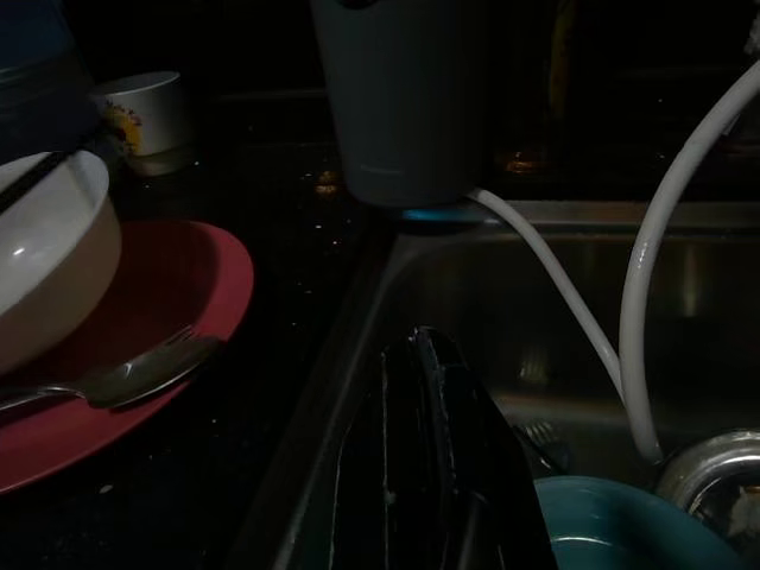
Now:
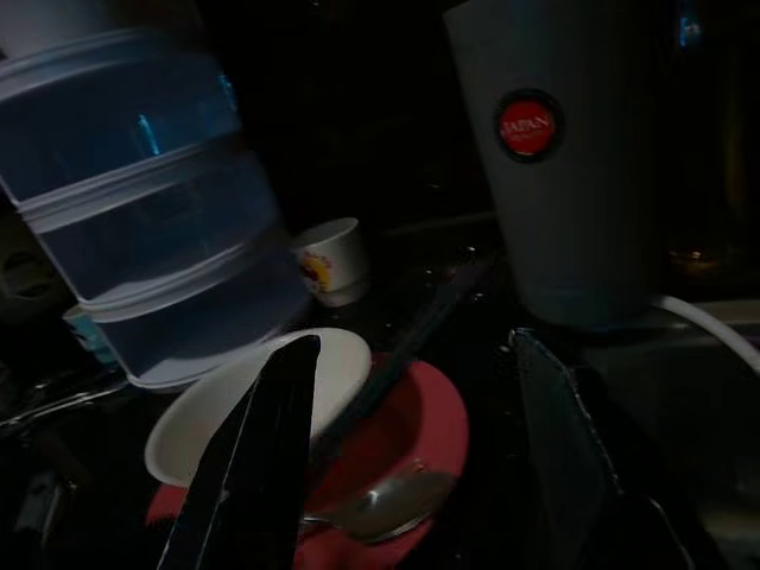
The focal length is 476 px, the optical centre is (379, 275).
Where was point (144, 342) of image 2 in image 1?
out of view
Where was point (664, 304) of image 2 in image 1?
[478, 197]
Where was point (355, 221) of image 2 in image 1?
[177, 75]
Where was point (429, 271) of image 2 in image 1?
[263, 151]
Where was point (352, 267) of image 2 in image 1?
[168, 130]
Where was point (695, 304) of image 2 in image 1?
[506, 200]
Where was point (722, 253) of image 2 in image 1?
[538, 154]
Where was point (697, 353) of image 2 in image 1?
[500, 247]
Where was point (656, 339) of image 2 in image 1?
[468, 231]
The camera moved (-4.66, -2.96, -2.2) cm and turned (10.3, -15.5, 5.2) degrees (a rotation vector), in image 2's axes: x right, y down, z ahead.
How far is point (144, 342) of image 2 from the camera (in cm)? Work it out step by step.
Match in image 1: out of view, so can't triangulate
Estimated depth ≈ 52.3 cm
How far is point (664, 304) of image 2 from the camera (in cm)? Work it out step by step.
Match in image 1: (478, 197)
Lens distortion: small
Corrected for the turn = (478, 197) rotated by (-10.3, 15.5, -5.2) degrees = (617, 265)
Shift in x = 617 − 664 = -47 px
Pixels from centre = 617 − 379 = 238 px
Depth = (focal length × move right − pixels from centre × move ahead) ÷ shift = (476 × (-4.66) − 238 × (-2.2)) ÷ (-47) = (-2218.16 − (-523.6)) ÷ (-47) = -1694.56 ÷ (-47) = 36.1 cm
